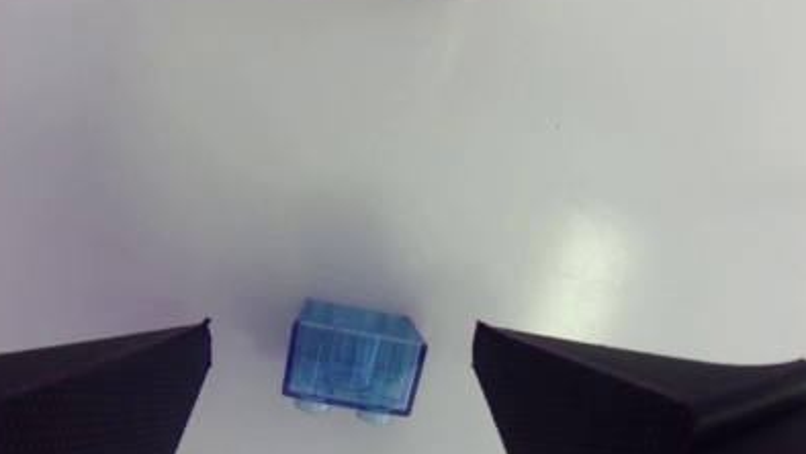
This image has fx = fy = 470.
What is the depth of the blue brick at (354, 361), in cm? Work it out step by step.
Physical size ≈ 3.1 cm
Edges: (289, 349), (420, 374)
Size in the image = √((420 − 289)² + (374 − 349)²) = 133 px
Depth = focal length × physical size ÷ size in the image = 470 × 3.1 ÷ 133 = 11.0 cm
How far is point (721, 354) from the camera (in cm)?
13.4
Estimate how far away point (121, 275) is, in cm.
13.4
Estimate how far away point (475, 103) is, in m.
0.135
